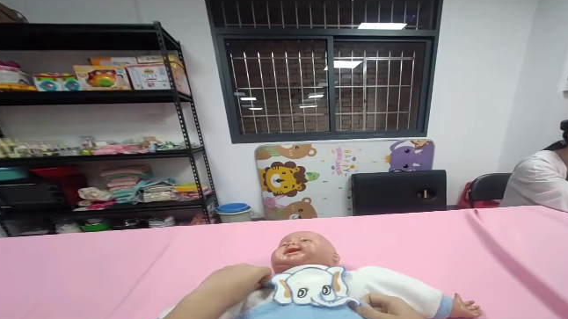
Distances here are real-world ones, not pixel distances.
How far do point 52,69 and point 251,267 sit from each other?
2.549 meters

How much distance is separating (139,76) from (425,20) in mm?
2108

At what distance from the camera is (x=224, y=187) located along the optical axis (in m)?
2.476

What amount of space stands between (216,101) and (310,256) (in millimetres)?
2175

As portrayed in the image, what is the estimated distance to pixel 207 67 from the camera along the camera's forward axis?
241.4cm

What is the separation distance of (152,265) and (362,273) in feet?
1.581

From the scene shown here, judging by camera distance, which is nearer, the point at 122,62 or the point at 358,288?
the point at 358,288

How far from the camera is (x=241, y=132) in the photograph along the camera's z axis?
242.7cm

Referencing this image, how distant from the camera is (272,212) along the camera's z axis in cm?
236.5

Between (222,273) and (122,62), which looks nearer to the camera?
(222,273)

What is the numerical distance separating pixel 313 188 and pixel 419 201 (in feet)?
3.321

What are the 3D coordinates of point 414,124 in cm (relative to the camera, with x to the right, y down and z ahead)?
(114.1, -40.4, 247.6)

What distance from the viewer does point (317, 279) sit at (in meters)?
0.348

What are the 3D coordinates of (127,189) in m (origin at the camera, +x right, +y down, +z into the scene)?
(-1.252, 0.342, 2.443)

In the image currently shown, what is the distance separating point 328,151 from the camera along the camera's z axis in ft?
7.708

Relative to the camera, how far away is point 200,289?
319 millimetres

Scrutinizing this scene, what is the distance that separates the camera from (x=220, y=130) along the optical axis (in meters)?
2.388

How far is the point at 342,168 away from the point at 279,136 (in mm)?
636

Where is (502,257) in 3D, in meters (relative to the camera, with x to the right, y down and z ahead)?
(0.445, 0.255, 0.477)

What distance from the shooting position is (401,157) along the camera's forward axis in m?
2.449
